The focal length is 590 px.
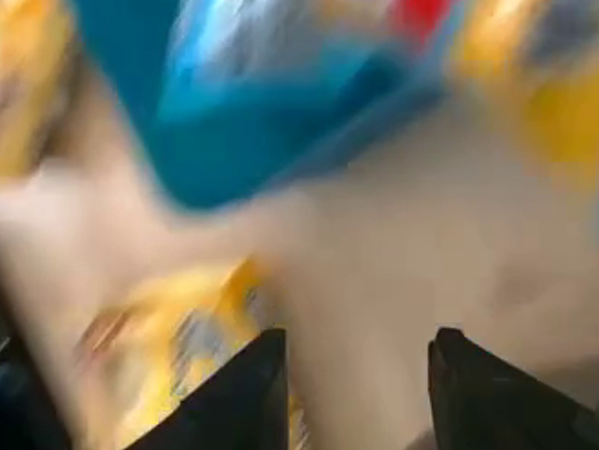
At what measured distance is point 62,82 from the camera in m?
0.280

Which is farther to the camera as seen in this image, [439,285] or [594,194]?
[439,285]

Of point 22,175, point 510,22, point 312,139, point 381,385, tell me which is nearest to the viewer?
point 510,22

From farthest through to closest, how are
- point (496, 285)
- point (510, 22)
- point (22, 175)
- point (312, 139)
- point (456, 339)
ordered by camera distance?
point (22, 175) → point (496, 285) → point (312, 139) → point (510, 22) → point (456, 339)

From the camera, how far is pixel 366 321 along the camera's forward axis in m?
0.229

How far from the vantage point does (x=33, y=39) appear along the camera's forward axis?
0.259 m

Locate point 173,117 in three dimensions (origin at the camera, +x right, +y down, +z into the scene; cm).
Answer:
(-4.2, -3.6, 20.0)

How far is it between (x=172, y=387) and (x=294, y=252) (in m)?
0.073

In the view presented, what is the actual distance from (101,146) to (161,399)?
127mm

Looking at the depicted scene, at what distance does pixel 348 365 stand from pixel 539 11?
0.472ft

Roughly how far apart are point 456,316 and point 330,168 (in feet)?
0.235

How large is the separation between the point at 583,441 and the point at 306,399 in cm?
19.3

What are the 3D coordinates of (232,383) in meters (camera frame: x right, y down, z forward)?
(-0.009, 0.022, 0.079)

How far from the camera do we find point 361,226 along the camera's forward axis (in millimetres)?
227

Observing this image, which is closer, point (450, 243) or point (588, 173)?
point (588, 173)

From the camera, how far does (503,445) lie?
0.241 ft

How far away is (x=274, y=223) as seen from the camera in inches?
9.69

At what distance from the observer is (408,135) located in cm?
21.5

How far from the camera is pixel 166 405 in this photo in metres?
0.233

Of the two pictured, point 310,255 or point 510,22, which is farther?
point 310,255

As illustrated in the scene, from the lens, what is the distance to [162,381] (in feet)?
0.771

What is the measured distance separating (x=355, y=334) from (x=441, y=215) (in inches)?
2.30

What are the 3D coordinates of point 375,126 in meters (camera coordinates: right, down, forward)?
(0.026, -0.033, 0.200)
